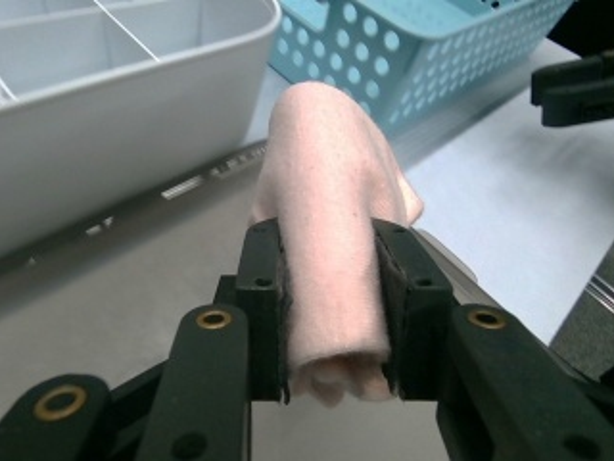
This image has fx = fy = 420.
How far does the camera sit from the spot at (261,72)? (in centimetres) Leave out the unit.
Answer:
20.0
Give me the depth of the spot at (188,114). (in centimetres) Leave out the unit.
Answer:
18.0
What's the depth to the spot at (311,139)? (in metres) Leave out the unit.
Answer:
0.103
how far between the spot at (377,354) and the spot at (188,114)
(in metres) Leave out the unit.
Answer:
0.141
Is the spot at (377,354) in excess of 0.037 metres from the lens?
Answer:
yes
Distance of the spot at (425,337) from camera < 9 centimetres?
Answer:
yes
